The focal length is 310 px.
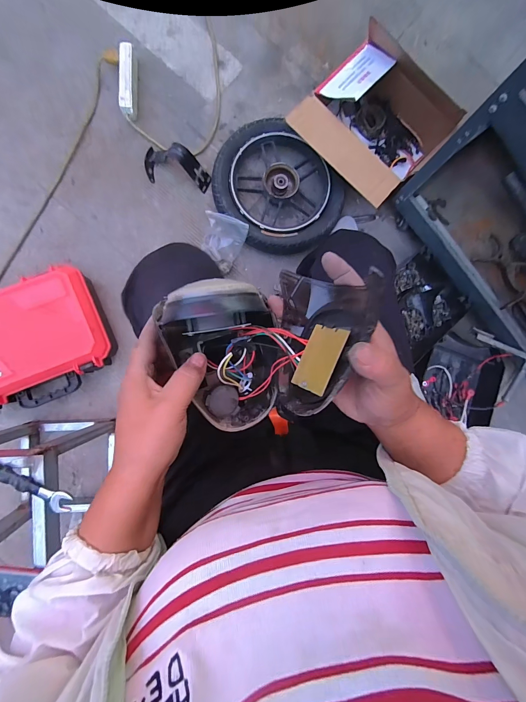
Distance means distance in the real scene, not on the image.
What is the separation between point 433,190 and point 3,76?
121.0cm

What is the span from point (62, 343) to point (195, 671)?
28.91 inches

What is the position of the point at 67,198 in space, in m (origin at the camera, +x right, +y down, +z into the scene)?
(-0.534, -0.414, 0.832)

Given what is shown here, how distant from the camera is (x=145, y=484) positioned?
0.25m

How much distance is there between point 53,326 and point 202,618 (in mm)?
732

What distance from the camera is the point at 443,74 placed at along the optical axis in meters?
0.96

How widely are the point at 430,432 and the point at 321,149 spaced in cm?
71.6

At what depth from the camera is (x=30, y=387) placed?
75.5cm

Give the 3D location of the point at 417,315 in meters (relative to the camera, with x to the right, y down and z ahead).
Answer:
(0.434, -0.101, 0.860)

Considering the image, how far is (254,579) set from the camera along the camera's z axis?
0.603ft

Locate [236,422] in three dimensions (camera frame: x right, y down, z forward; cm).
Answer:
(-2.7, 7.2, 30.7)

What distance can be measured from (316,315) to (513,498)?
0.23 meters

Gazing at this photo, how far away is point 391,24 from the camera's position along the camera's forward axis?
0.91 m

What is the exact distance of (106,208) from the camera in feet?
2.75

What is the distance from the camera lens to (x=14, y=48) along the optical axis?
84.4 cm

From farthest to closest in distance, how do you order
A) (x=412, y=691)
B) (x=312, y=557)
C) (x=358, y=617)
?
1. (x=312, y=557)
2. (x=358, y=617)
3. (x=412, y=691)

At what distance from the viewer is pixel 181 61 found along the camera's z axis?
87.3 centimetres

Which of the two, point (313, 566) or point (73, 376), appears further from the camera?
point (73, 376)

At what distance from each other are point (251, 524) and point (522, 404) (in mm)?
1041

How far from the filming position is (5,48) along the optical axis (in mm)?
840

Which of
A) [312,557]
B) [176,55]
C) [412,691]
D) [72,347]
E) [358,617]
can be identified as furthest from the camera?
[176,55]

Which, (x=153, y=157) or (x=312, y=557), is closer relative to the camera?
(x=312, y=557)

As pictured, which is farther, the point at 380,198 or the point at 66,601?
the point at 380,198
